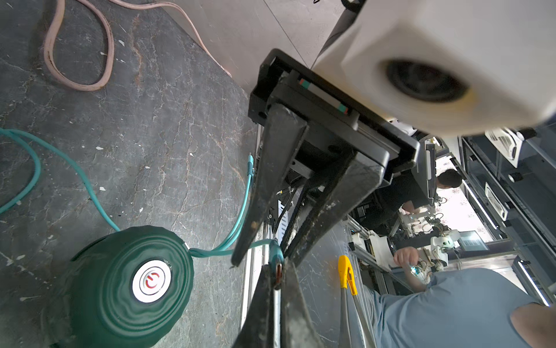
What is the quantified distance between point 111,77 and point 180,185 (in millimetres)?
180

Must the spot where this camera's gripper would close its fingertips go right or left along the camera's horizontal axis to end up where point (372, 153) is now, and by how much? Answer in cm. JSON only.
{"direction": "right", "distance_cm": 4.2}

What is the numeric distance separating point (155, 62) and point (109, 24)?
0.246 ft

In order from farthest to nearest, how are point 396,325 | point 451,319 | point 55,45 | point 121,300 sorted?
point 396,325 → point 451,319 → point 55,45 → point 121,300

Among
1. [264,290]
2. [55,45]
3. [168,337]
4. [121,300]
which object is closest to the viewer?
[264,290]

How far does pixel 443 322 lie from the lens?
654 mm

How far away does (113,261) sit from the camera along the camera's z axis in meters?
0.131

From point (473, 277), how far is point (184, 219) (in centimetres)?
99.2

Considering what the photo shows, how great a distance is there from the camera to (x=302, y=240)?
94mm

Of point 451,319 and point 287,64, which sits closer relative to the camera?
point 287,64

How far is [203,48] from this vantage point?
0.500 m

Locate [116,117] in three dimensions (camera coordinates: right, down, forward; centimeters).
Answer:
(-22.6, -6.3, 27.3)

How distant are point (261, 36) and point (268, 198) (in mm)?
564

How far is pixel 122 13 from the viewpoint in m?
0.348

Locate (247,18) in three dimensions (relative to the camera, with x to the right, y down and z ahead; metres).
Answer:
(-0.078, -0.364, 0.514)

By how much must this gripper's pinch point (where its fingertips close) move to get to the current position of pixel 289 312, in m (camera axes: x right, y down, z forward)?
(0.004, -0.002, -0.027)

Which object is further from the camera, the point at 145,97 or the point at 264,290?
the point at 145,97

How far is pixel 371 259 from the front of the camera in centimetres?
84.4

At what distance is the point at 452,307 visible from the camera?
2.174 ft

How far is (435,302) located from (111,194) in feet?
3.228

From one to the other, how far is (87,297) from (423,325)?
946 mm

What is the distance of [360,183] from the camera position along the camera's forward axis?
3.41 inches

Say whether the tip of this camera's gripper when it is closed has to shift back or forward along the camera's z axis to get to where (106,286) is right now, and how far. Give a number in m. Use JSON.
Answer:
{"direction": "forward", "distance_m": 0.029}

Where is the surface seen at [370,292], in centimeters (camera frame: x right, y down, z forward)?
(38.3, 48.6, 79.9)

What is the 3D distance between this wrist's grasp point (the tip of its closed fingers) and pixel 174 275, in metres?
0.105

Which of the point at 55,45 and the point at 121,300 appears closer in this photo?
the point at 121,300

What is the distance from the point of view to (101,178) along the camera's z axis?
0.233 metres
